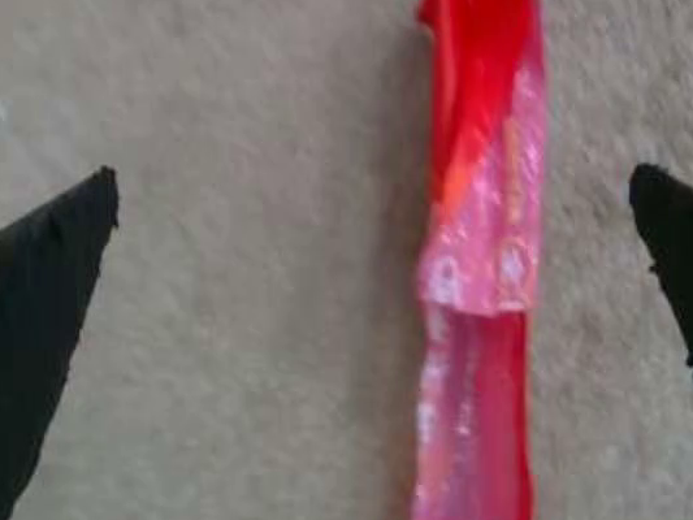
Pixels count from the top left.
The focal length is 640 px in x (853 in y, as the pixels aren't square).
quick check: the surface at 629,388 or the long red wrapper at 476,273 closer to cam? The long red wrapper at 476,273.
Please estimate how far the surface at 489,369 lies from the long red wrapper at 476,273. Approximately 1.1 in.
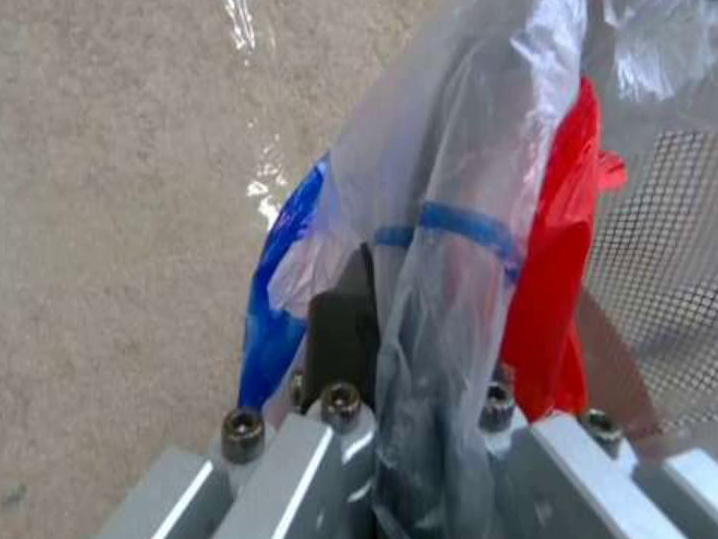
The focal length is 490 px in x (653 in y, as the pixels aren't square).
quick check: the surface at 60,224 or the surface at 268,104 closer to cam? The surface at 60,224.
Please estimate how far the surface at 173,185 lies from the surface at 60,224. Approximately 3.4 in.
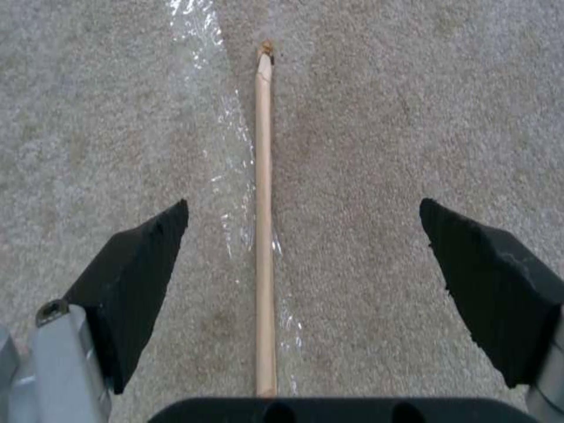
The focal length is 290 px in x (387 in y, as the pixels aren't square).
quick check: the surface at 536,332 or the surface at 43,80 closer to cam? The surface at 536,332.
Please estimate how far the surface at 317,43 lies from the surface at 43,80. Approximately 9.1 in.
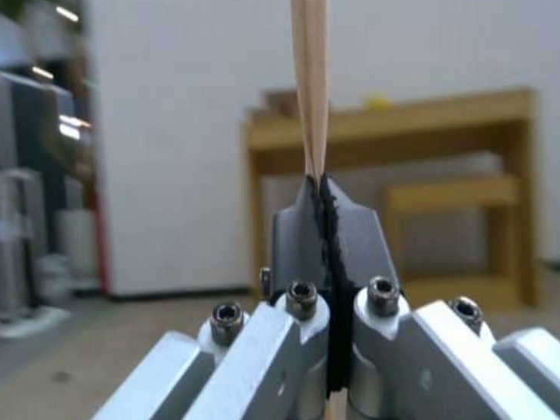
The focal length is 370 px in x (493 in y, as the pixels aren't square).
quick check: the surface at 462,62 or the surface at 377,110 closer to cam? The surface at 377,110.
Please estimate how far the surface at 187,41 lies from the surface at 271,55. Approximately 20.7 in.
